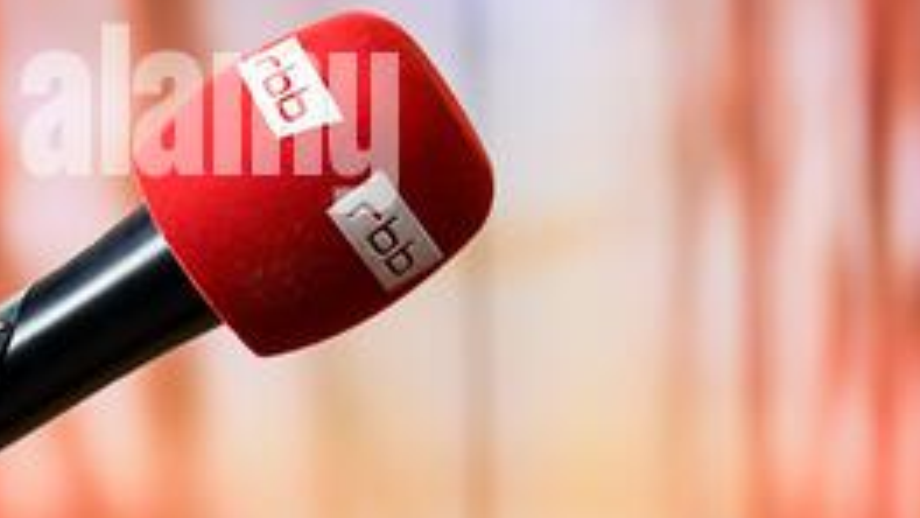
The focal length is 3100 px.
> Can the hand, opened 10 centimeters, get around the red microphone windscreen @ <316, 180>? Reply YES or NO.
YES
